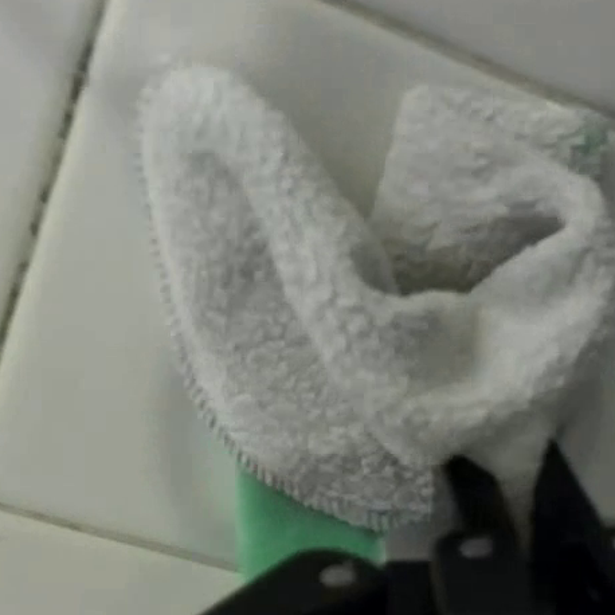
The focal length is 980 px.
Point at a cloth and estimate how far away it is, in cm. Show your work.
Pixel: (390, 333)
Opposite edges: (162, 288), (613, 326)
Size in pixels = sqrt((613 - 162)^2 + (326 - 288)^2) = 453 px
Actual size ≈ 7.7 cm
Depth = focal length * actual size / size in pixels = 980 * 7.7 / 453 = 16.7 cm
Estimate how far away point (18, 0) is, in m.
0.16
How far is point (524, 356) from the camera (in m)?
0.16
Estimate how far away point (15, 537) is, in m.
0.20
